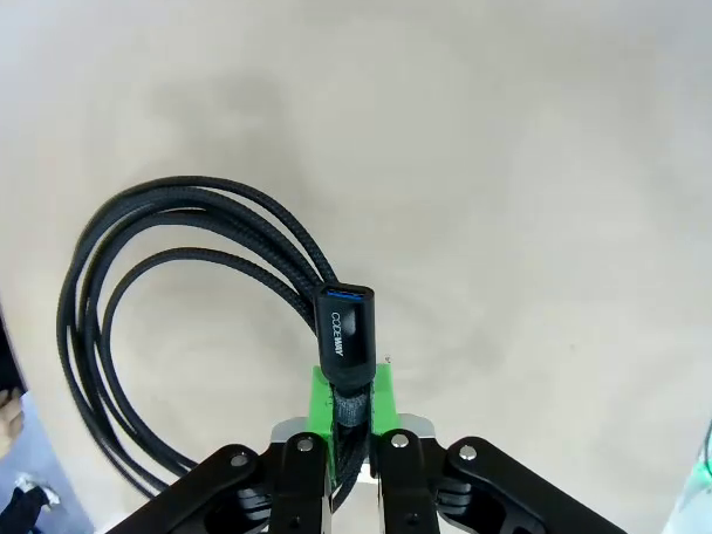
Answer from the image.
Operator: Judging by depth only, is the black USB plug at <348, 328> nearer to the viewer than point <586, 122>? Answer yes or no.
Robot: Yes.
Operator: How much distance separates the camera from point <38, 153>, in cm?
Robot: 24.3 cm.
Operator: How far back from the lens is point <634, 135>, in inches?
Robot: 7.8 in.
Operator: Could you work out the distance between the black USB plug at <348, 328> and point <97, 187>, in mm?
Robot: 222 mm.
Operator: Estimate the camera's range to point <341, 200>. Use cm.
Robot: 22.8 cm.
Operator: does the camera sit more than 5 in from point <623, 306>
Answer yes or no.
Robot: Yes.
